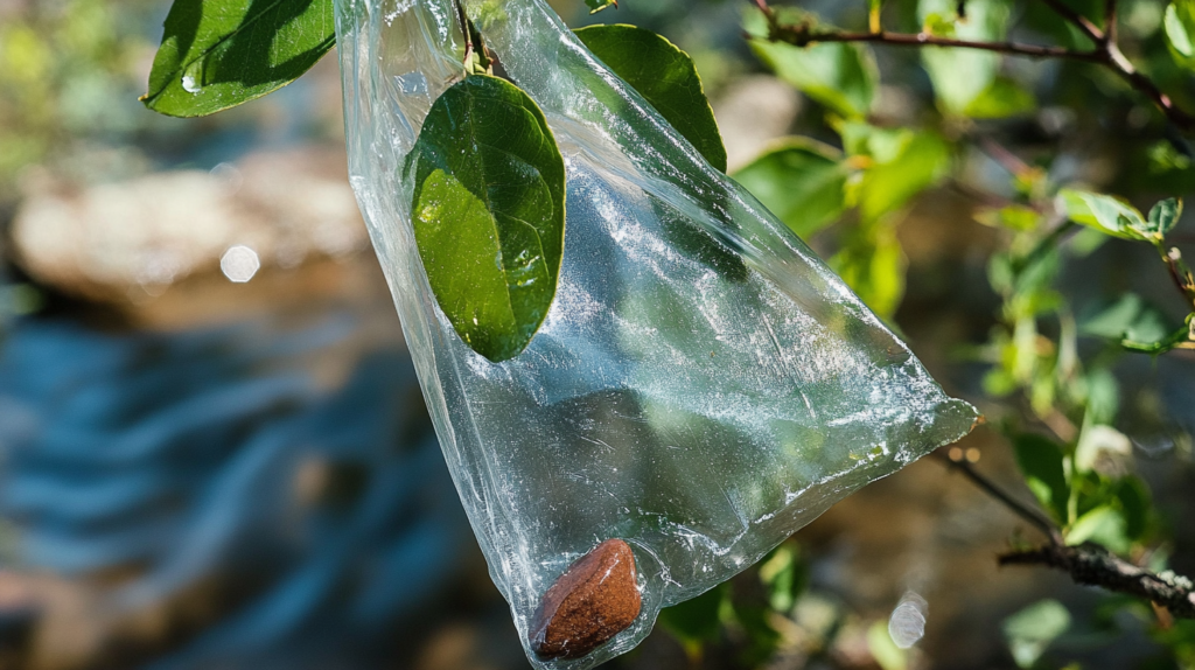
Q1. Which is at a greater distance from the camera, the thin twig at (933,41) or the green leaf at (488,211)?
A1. The thin twig

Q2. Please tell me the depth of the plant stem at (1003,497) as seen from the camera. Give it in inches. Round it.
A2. About 11 in

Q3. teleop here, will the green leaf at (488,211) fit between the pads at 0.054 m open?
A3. Yes

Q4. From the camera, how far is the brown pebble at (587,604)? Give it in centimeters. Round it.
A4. About 21 cm

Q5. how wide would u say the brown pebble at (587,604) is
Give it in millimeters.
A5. About 15 mm

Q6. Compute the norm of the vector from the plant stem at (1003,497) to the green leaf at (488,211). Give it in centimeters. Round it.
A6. About 17 cm

